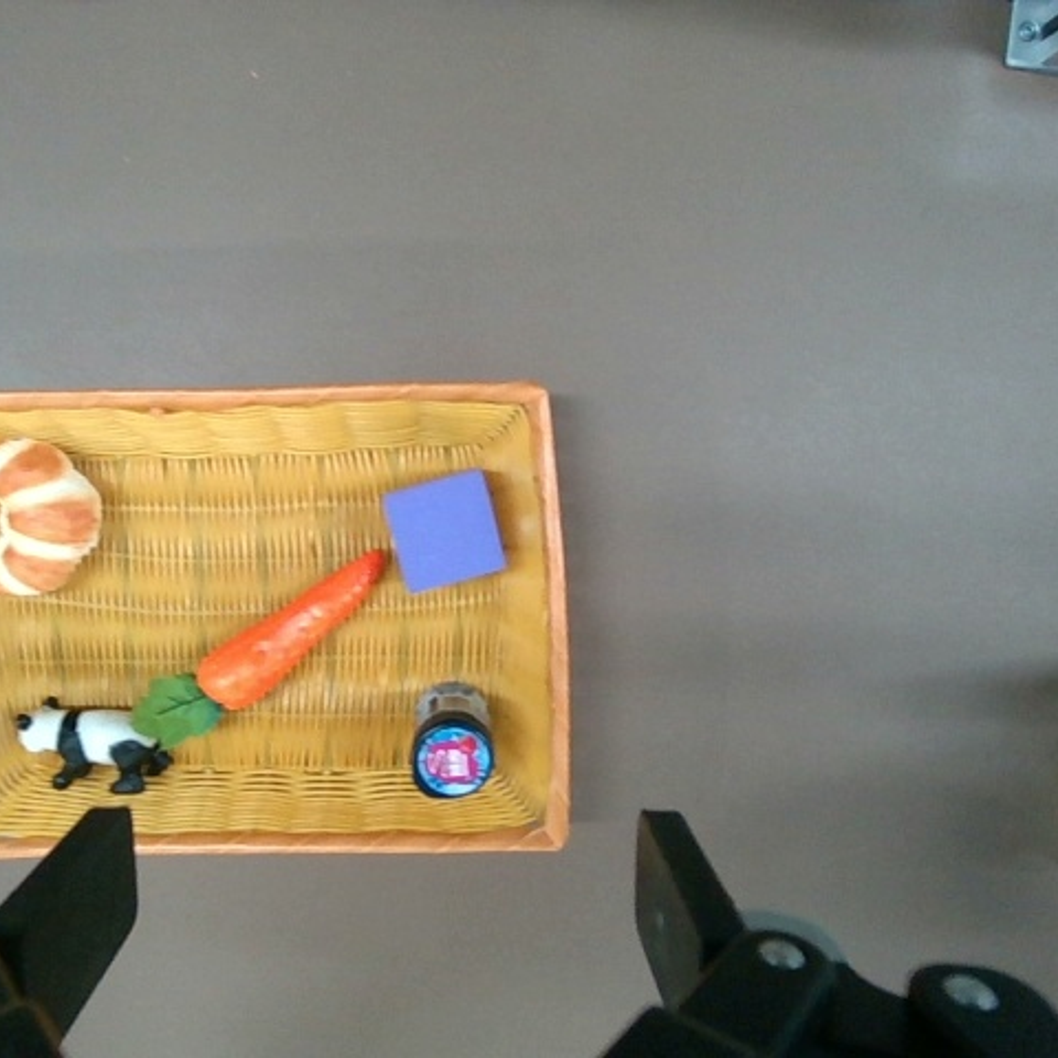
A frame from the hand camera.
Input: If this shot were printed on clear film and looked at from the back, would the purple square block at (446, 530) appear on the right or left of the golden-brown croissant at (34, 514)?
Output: left
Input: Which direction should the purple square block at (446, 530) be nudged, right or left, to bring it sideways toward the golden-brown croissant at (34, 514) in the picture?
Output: left
